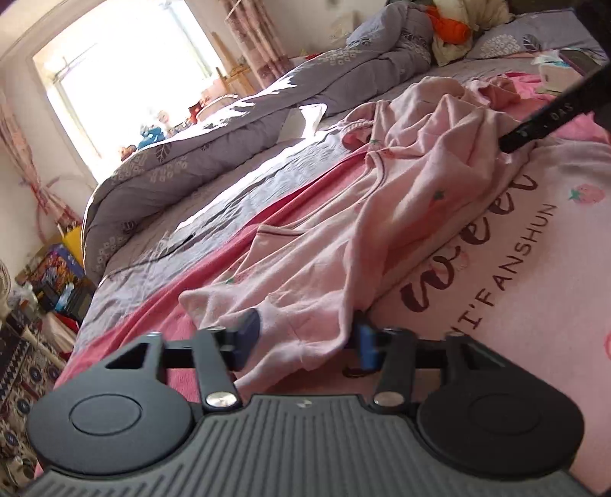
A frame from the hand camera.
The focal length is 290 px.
How far is the pale pink long-sleeved shirt at (325, 275) from where the picture was taken? Somewhere near 18.9 cm.
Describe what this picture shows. A black gripper reaches over crumpled pink clothing on a bed with grey floral bedding, in a bedroom with a bright window and patterned curtains.
Could you estimate how far point (487, 52) is from the camera? About 74.2 cm.
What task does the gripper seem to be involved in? It seems to be handling or folding clothing on a bed.
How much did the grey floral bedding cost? Can't tell from the photo.
